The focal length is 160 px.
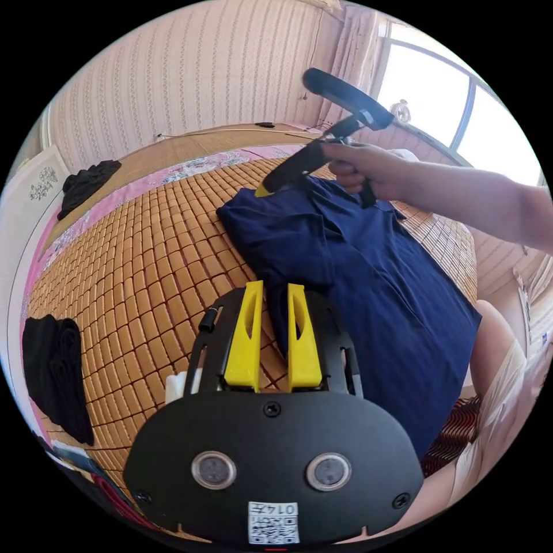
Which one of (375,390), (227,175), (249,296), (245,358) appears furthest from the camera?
(227,175)

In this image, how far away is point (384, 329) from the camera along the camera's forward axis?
21.6 cm

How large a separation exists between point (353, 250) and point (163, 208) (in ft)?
1.466

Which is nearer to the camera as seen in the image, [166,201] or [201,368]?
[201,368]

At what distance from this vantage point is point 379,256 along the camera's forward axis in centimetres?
29.6

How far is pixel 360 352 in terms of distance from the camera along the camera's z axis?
19.7 centimetres

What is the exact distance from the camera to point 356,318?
0.730ft

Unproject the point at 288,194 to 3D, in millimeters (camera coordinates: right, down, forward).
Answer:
(24, -221, 375)

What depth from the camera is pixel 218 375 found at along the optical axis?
0.197ft

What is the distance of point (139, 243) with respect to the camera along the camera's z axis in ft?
0.837

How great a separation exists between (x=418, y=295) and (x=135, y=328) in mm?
505

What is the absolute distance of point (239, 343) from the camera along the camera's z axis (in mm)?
75

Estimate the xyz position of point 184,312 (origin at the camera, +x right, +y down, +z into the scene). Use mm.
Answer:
(-130, 42, 201)

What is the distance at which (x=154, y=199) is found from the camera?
0.338 m

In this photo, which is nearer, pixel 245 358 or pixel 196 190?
pixel 245 358

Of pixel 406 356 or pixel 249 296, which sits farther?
pixel 406 356

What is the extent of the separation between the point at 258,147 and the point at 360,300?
814 mm

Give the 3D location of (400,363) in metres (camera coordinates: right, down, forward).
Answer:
(0.185, 0.124, 0.189)

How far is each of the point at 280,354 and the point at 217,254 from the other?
0.184 m

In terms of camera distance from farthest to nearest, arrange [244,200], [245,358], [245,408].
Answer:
1. [244,200]
2. [245,358]
3. [245,408]

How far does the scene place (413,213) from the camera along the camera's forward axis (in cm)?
46.9

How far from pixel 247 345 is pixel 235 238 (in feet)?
0.760

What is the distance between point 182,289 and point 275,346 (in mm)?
157
